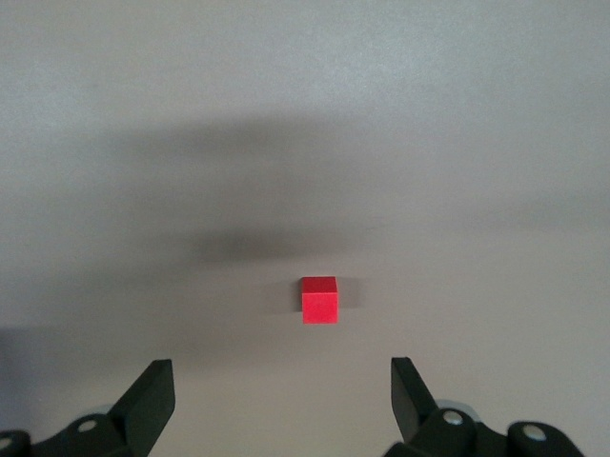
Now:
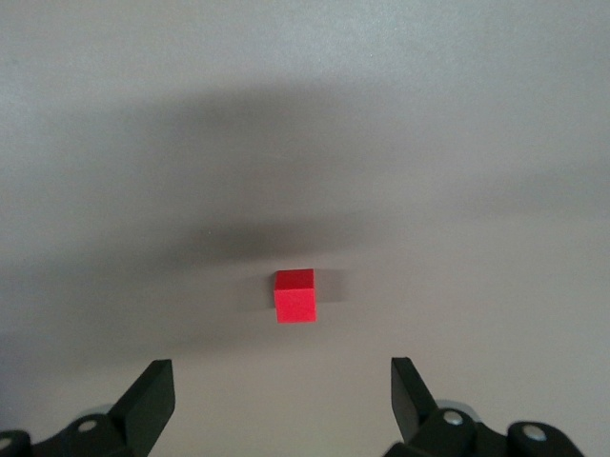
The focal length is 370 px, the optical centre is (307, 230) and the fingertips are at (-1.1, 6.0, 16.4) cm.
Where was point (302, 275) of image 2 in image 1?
[326, 281]
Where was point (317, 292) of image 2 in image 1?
[340, 297]
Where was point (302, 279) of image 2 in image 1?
[326, 284]
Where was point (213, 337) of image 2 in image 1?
[236, 338]
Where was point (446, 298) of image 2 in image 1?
[454, 306]
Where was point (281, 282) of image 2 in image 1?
[307, 286]
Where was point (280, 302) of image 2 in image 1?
[306, 304]
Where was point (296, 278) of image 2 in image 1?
[321, 283]
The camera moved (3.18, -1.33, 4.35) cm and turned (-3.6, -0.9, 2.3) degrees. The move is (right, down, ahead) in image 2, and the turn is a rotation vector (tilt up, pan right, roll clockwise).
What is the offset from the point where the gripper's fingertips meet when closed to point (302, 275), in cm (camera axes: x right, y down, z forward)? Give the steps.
Same point in image 1: (326, 281)
Lens distortion: small
Without the rotation = (326, 281) rotated by (3.6, 0.9, -2.3) degrees = (333, 257)
Parallax in x = 333 - 302 = 31 px
Pixels from centre = 333 - 307 = 26 px
Depth = (focal length * move right - pixels from centre * move ahead) / parallax = (370 * 3.18 - 26 * 4.35) / 31 = (1176.6 - 113.1) / 31 = 1063.5 / 31 = 34.3 cm
Right of the camera = (x - centre x) * depth / focal length = (302 - 307) * 34.3 / 370 = -0.5 cm
Down from the camera = (y - centre y) * depth / focal length = (275 - 230) * 34.3 / 370 = 4.2 cm
Offset = (right, down, depth) - fingertips = (-0.5, 4.2, 34.3) - (-1.1, 6.0, 16.4) = (0.6, -1.8, 17.9) cm
Between the fingers? no
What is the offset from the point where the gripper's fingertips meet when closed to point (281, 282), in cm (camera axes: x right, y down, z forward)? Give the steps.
Same point in image 1: (307, 286)
Lens distortion: small
Without the rotation = (307, 286) rotated by (3.6, 0.9, -2.3) degrees = (315, 262)
Parallax in x = 315 - 281 = 34 px
Pixels from centre = 315 - 307 = 8 px
Depth = (focal length * move right - pixels from centre * move ahead) / parallax = (370 * 3.18 - 8 * 4.35) / 34 = (1176.6 - 34.8) / 34 = 1141.8 / 34 = 33.6 cm
Right of the camera = (x - centre x) * depth / focal length = (281 - 307) * 33.6 / 370 = -2.4 cm
Down from the camera = (y - centre y) * depth / focal length = (282 - 230) * 33.6 / 370 = 4.7 cm
Offset = (right, down, depth) - fingertips = (-2.4, 4.7, 33.6) - (-1.1, 6.0, 16.4) = (-1.3, -1.3, 17.2) cm
Between the fingers? no
